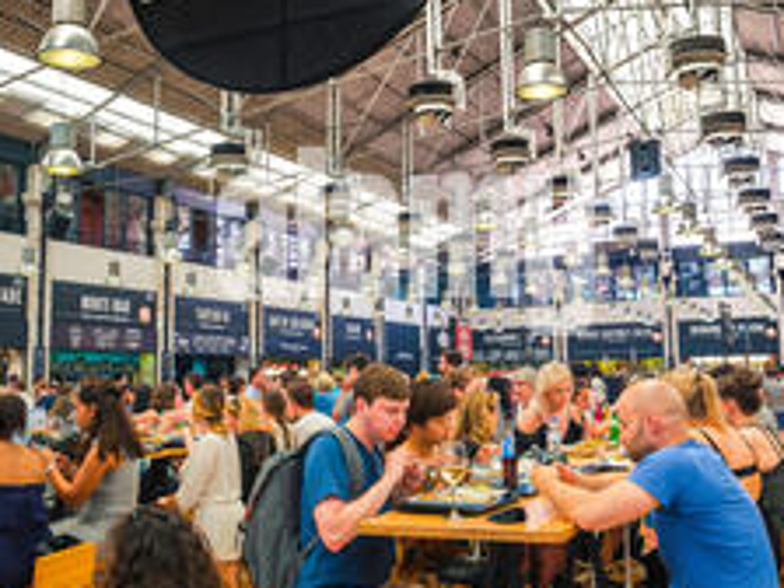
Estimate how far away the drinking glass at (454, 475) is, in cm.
432.8
